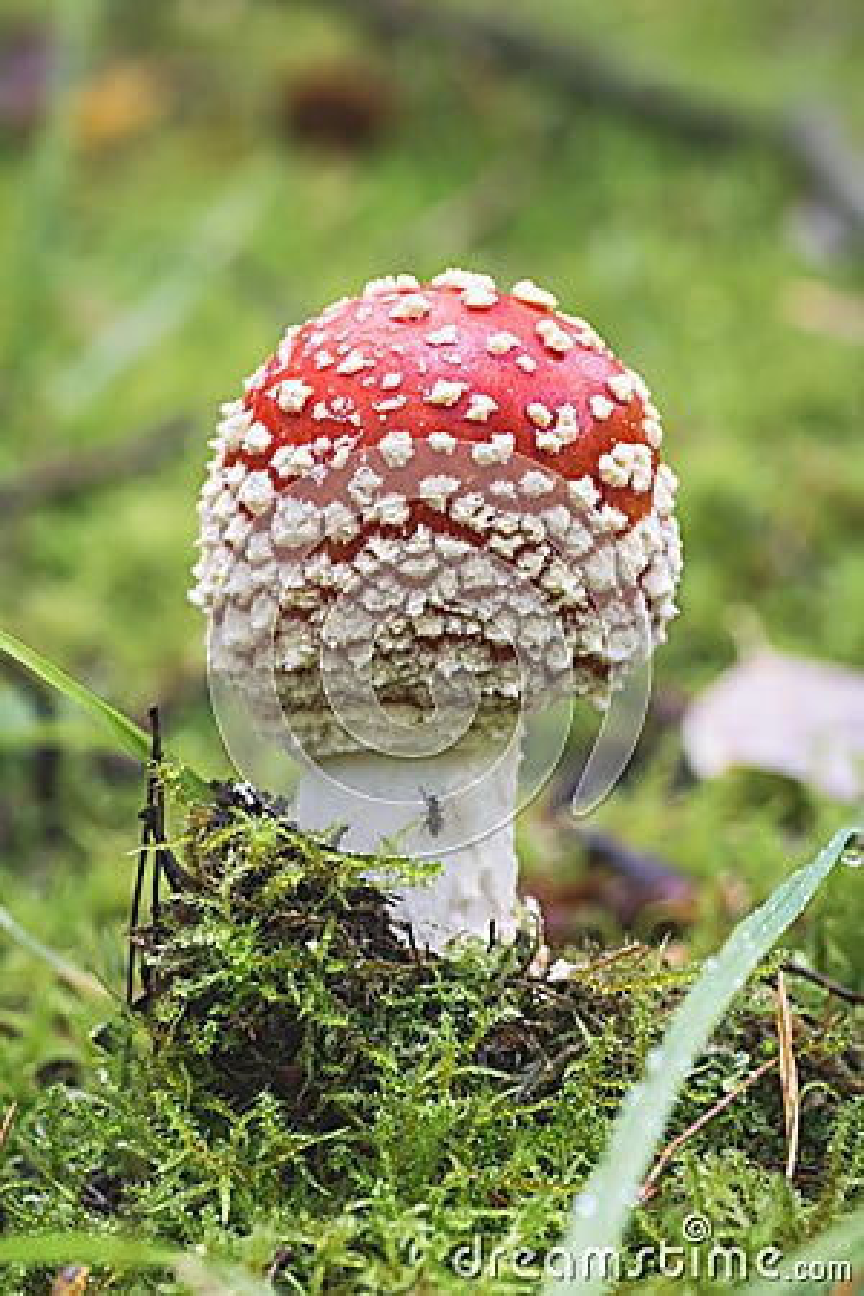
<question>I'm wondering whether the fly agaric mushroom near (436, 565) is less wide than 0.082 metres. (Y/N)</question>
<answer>Y</answer>
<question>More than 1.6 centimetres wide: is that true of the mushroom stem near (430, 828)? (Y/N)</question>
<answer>Y</answer>
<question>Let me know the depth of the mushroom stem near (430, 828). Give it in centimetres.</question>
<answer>31.9 centimetres</answer>
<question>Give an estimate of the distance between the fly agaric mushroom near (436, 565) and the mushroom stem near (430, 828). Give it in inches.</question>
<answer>1.6 inches</answer>
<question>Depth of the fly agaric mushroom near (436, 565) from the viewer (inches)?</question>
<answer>11.7 inches</answer>
